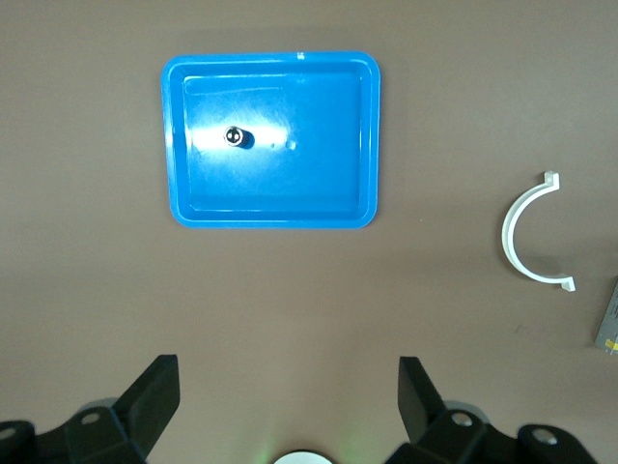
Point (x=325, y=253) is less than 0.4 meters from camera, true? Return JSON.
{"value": false}

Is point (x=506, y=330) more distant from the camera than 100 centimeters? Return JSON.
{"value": false}

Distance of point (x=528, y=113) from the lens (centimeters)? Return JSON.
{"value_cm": 57.6}

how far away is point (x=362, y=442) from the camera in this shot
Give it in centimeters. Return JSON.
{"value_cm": 70.8}

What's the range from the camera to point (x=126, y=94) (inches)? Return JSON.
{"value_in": 23.7}

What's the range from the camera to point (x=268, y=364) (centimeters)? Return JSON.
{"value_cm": 68.5}

